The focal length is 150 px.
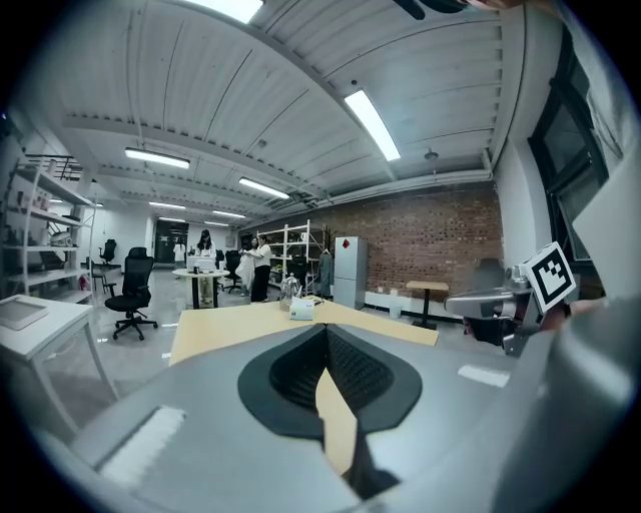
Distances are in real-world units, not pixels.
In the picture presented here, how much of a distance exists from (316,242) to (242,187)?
99.23 inches

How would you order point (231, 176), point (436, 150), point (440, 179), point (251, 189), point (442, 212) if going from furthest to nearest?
point (251, 189), point (231, 176), point (442, 212), point (440, 179), point (436, 150)

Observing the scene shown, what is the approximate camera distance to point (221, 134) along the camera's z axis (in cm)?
169.1

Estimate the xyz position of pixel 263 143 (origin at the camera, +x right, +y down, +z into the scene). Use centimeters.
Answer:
(-96.0, -175.8, 204.2)

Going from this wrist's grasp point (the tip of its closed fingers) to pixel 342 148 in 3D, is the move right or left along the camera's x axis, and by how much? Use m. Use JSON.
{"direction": "right", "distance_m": 0.298}

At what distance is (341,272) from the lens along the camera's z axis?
3027mm

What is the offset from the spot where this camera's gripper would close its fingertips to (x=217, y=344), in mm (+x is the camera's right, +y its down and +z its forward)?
(-416, 302, 352)

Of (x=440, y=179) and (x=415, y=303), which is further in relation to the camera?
(x=415, y=303)

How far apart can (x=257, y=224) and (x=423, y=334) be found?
6.08 metres

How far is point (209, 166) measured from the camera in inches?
97.78

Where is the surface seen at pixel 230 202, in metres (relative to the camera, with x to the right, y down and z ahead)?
(-3.105, -1.668, 4.486)

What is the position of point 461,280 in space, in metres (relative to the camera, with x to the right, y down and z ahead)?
(2.416, 0.485, 2.092)

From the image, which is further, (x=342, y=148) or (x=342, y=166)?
(x=342, y=166)

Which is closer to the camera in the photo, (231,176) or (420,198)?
(420,198)

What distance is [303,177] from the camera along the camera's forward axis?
10.533 feet

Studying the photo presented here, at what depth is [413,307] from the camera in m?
2.63

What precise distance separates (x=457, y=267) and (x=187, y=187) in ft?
20.15

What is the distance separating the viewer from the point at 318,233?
426.4cm

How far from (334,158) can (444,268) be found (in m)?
2.82

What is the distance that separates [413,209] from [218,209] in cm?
590.9

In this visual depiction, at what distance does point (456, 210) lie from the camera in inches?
85.72

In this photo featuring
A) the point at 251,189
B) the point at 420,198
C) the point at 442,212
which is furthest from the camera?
the point at 251,189

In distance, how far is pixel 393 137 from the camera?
179.9 centimetres

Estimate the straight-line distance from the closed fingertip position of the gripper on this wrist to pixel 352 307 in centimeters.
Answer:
295.0

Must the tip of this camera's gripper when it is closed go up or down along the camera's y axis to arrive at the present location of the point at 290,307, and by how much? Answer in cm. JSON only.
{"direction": "down", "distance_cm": 24.8}

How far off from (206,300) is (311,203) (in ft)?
11.24

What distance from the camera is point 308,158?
8.212 feet
